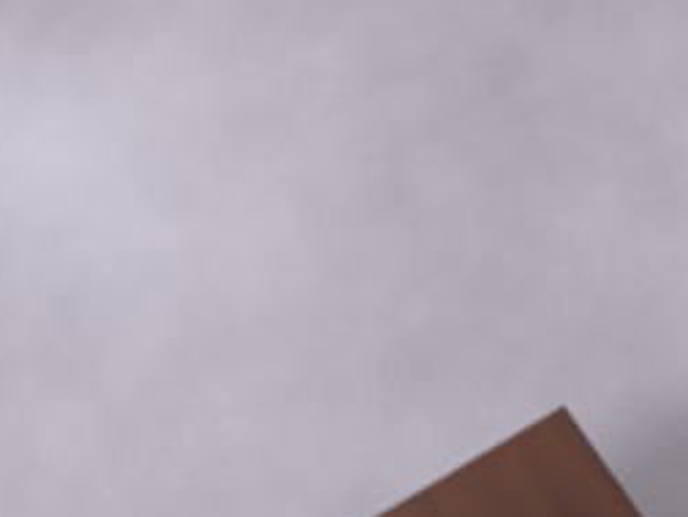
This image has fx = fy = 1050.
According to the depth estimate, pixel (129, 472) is 0.22 metres from the camera.
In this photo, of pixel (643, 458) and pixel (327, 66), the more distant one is pixel (327, 66).
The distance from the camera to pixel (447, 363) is 0.22 metres.
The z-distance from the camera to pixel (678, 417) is 0.20 metres.
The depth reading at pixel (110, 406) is 0.23 metres.
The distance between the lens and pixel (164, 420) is 0.23 metres.
